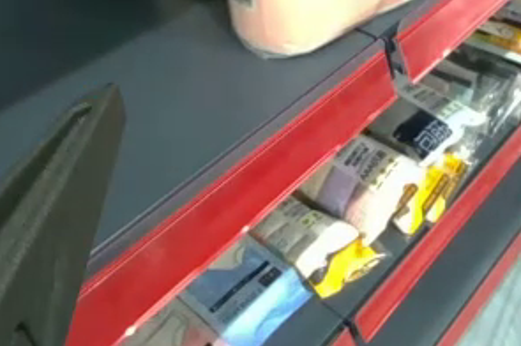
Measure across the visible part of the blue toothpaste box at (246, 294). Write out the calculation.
Physical size ≈ 11.2 cm
Endpoints: (213, 327), (280, 261)
Size in the image = √((280 − 213)² + (327 − 261)²) = 94 px
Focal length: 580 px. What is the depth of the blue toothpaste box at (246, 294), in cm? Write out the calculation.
Depth = focal length × physical size / size in the image = 580 × 11.2 / 94 = 69.1 cm
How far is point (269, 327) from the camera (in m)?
0.699
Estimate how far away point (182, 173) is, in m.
0.329
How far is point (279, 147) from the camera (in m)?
0.360
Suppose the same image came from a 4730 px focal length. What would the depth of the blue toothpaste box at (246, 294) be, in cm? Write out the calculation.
Depth = focal length × physical size / size in the image = 4730 × 11.2 / 94 = 563.6 cm
